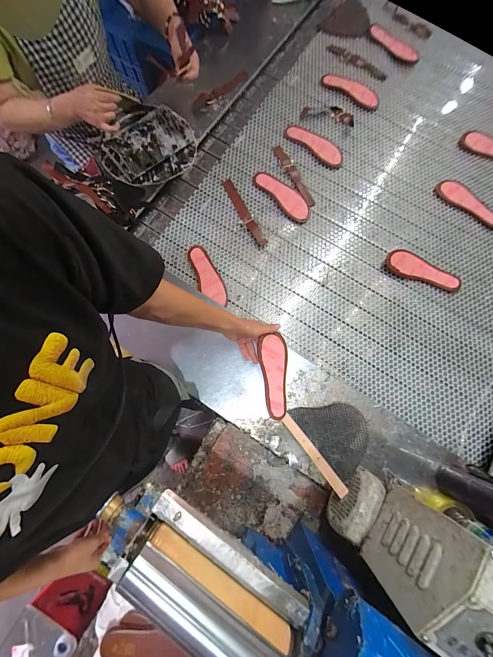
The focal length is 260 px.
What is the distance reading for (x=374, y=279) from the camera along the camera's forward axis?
78.2 cm

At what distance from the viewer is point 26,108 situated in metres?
0.716

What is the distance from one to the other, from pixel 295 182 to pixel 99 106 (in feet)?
1.885

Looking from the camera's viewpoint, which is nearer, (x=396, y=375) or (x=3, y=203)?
(x=3, y=203)

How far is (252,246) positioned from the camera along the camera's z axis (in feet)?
2.627

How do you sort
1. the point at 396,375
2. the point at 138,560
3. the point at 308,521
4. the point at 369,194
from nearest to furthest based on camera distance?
the point at 138,560, the point at 308,521, the point at 396,375, the point at 369,194

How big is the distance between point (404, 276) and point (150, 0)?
3.480 ft

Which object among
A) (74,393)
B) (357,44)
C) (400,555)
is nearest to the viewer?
(74,393)

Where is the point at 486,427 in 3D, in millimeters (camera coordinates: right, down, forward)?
(649, 269, 705)

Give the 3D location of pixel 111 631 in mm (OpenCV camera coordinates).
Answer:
(-281, 631, 542)

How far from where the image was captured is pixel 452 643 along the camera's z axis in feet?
0.993

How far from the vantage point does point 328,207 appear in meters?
0.828

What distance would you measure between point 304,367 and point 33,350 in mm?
607

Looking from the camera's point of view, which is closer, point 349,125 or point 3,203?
point 3,203

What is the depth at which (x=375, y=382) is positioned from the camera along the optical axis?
0.732 metres

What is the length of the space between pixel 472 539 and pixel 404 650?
0.160 metres

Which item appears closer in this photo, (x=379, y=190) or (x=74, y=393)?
(x=74, y=393)

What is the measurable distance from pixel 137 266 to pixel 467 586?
543 millimetres

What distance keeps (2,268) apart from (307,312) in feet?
2.306

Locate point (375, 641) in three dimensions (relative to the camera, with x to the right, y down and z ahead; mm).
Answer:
(154, 373, 310)

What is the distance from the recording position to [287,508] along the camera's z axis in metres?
0.624

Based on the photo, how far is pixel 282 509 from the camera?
0.625 metres

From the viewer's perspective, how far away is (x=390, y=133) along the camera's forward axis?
0.884m
